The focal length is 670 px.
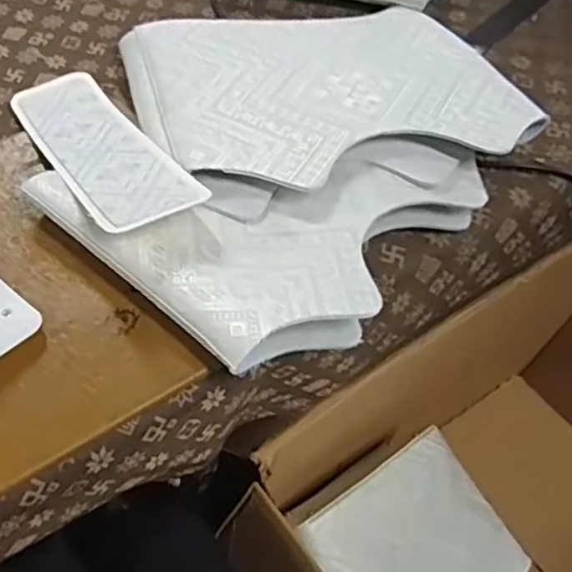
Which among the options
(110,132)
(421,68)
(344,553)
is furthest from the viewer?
(344,553)

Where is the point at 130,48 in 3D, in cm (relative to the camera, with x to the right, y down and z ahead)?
(-15.7, -24.0, 65.5)

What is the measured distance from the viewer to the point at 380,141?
59.0 cm

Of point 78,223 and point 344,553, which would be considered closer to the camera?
point 78,223

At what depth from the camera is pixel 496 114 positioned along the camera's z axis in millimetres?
602

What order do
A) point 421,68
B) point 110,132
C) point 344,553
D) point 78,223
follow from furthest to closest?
point 344,553 > point 421,68 > point 110,132 > point 78,223

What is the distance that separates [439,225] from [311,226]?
0.11m

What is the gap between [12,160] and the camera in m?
0.57

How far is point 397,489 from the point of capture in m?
0.90

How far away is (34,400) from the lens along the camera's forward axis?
43.9 cm

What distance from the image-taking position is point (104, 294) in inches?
19.47

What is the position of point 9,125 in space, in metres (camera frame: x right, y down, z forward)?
(-0.263, -0.154, 0.602)

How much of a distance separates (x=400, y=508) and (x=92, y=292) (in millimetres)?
569

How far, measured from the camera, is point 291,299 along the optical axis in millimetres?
479

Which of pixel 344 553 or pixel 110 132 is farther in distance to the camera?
pixel 344 553

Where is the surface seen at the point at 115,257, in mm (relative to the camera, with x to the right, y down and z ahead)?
(-126, -21, 479)

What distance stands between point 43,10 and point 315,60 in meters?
0.32

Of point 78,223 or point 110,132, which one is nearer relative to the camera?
point 78,223

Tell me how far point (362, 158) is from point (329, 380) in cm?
19.2

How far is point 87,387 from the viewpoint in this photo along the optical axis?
452 mm

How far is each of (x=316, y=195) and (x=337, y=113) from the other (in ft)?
0.28

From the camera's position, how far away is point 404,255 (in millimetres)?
568

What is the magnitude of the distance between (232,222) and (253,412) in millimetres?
182
